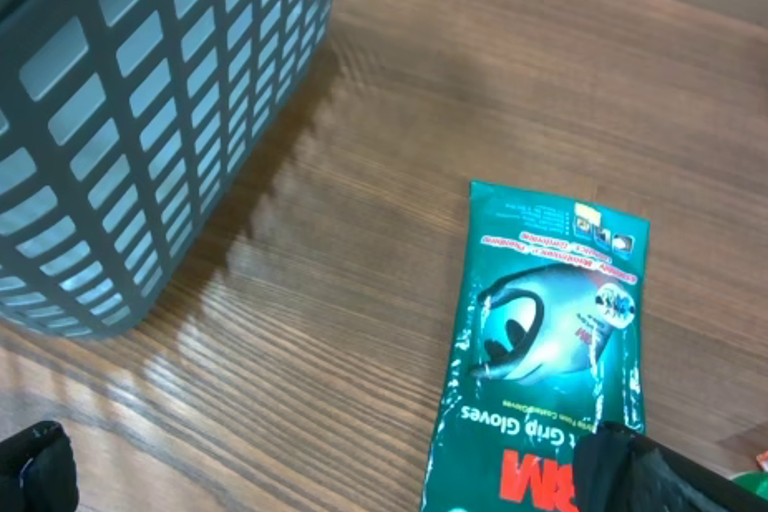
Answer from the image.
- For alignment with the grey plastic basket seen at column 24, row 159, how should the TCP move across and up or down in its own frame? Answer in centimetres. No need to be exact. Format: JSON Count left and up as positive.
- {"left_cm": 10, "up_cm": 3}
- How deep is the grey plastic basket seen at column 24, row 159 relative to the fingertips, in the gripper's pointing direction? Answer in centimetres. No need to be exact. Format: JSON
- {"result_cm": 9}
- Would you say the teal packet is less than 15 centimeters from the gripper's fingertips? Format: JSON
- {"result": false}
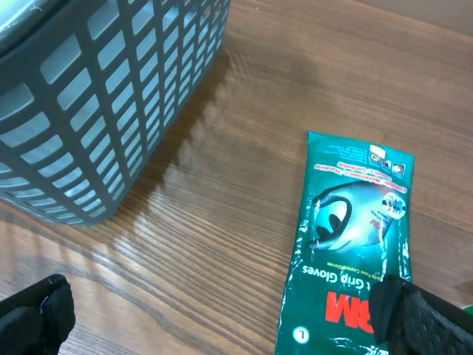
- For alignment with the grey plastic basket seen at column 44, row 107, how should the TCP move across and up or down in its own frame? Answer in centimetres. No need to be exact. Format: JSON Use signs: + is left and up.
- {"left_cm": 9, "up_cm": 3}
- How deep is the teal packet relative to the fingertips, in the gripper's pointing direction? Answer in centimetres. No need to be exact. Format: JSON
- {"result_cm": 21}
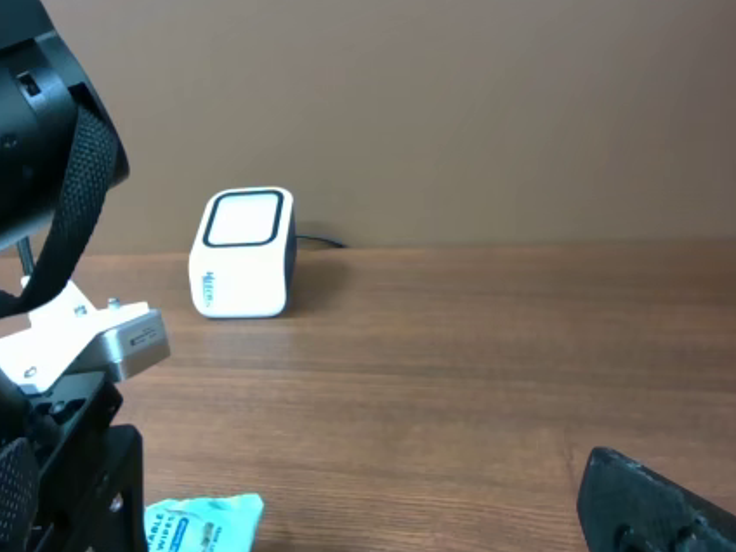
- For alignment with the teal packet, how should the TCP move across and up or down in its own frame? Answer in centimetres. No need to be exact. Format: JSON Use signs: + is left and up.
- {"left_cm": 5, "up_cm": -16}
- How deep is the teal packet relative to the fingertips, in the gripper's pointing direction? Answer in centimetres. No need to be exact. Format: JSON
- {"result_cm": 12}
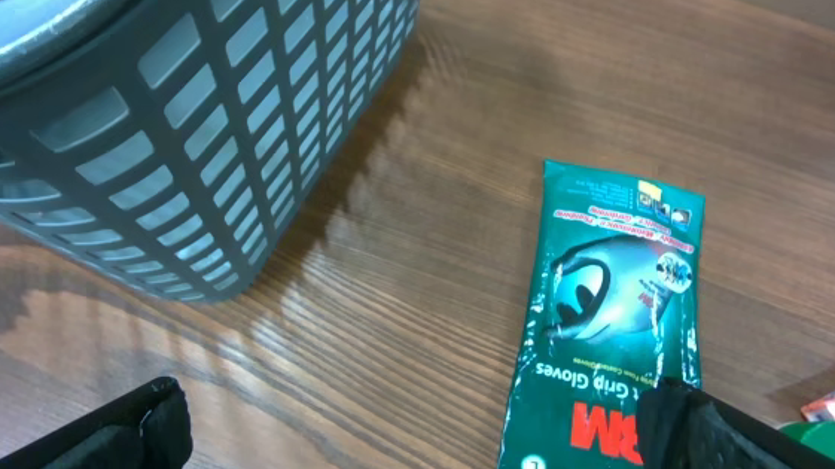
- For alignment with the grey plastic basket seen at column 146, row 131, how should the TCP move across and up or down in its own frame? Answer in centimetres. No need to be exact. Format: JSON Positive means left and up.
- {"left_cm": 9, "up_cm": 3}
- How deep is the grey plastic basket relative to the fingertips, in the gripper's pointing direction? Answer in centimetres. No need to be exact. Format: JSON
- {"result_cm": 9}
